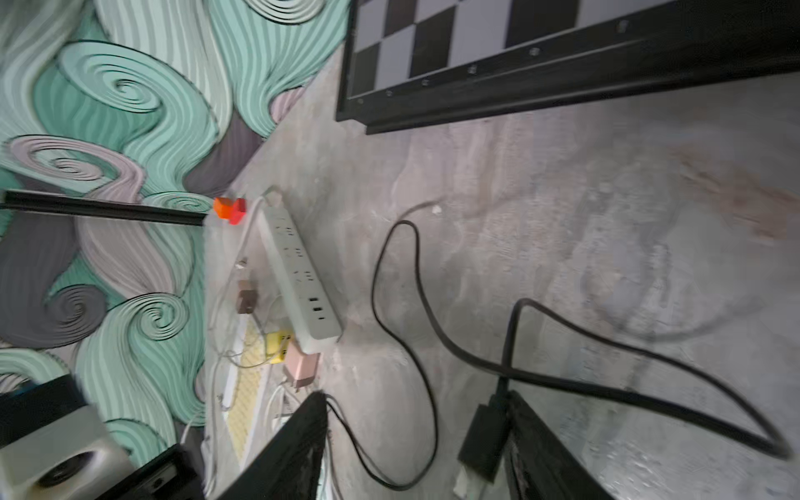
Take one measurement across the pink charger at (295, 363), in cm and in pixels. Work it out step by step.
Real span ≈ 4.6 cm
Edges: (284, 361), (317, 369)
Span in pixels = √((317 - 284)² + (369 - 361)²) = 34 px
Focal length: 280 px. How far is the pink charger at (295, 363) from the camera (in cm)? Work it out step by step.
Distance from the camera = focal length × real span / span in pixels = 280 × 4.6 / 34 = 37.9 cm
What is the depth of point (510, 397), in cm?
8.8
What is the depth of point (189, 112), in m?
0.488
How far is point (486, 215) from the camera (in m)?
0.219
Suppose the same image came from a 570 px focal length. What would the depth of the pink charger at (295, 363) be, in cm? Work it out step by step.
Distance from the camera = focal length × real span / span in pixels = 570 × 4.6 / 34 = 77.1 cm
